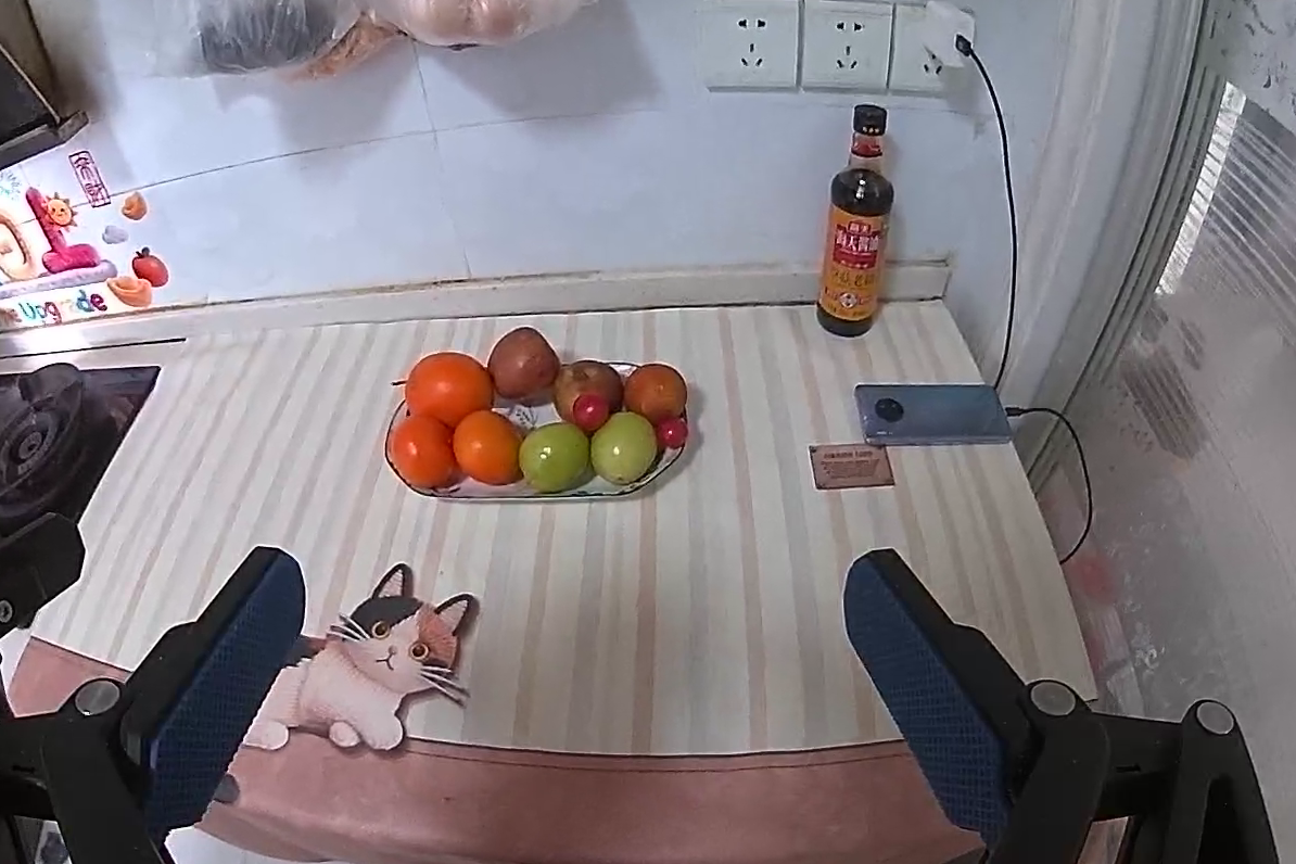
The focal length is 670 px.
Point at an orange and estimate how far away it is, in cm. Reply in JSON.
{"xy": [488, 447], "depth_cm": 55.4}
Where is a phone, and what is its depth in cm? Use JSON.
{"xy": [892, 413], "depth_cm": 58.5}
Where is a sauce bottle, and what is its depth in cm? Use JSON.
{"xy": [862, 192], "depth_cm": 57.2}
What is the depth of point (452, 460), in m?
0.564
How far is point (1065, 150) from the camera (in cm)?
45.3
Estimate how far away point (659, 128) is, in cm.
61.1
